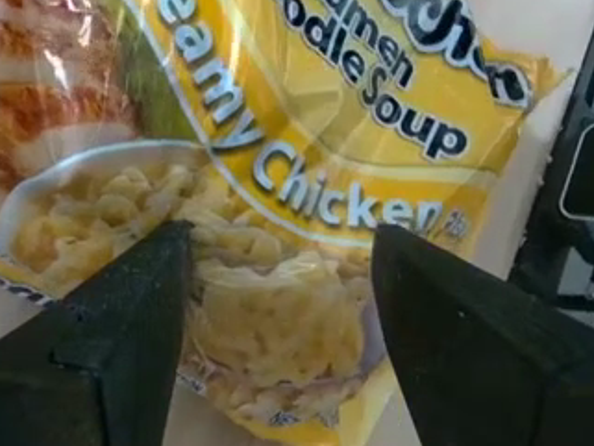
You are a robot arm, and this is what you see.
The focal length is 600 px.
Q1. What is the Euclidean distance from the gripper fingertips to the yellow Maruchan Creamy Chicken packet seen at [239, 84]?
A1. about 31 mm

